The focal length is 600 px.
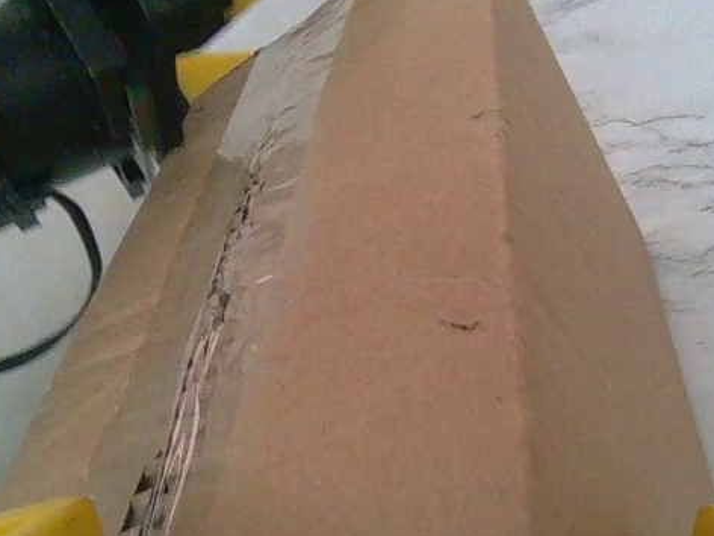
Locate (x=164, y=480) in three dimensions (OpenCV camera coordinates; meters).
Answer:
(-0.033, 0.037, 0.102)

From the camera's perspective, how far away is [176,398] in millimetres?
115

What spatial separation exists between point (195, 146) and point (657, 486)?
16.2cm

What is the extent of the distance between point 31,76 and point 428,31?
115 millimetres

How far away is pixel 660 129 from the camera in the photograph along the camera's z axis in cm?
31.3

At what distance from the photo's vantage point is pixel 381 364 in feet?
0.293

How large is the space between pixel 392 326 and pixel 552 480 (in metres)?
0.033

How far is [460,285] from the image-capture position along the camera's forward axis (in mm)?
90

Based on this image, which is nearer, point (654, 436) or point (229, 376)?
point (229, 376)

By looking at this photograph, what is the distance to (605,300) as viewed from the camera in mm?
138

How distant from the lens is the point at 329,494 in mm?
80

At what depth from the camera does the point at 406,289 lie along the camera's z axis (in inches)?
3.78

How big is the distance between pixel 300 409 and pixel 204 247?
6.6 cm

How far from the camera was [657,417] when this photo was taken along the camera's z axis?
14.2 cm

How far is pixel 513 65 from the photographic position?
135 mm

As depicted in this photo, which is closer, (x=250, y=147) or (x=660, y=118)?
(x=250, y=147)

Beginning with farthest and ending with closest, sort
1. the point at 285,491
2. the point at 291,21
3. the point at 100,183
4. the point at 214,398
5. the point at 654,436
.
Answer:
the point at 100,183, the point at 291,21, the point at 654,436, the point at 214,398, the point at 285,491

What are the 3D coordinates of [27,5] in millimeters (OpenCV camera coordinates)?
(-94, -75, 180)

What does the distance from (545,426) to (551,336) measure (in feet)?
0.063

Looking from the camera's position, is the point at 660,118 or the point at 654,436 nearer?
the point at 654,436

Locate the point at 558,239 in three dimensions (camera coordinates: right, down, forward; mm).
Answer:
(41, -6, 118)

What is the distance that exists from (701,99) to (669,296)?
0.416ft

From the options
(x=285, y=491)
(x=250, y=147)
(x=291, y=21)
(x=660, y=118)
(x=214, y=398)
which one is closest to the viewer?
(x=285, y=491)
